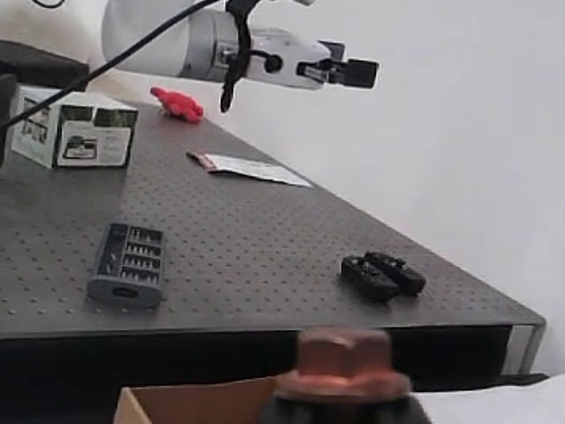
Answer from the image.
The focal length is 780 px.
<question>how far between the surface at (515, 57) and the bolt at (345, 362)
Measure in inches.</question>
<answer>Straight line: 40.8 inches.</answer>
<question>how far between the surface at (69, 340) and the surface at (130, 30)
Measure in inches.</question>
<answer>Straight line: 11.8 inches.</answer>
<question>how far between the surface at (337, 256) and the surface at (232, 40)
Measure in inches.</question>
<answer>Straight line: 13.9 inches.</answer>
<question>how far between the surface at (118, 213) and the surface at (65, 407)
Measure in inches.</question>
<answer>Straight line: 14.0 inches.</answer>
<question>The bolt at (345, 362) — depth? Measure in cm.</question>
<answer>It's about 10.7 centimeters away.</answer>
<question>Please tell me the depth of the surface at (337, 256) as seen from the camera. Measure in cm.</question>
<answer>I'd say 104.8 centimeters.</answer>
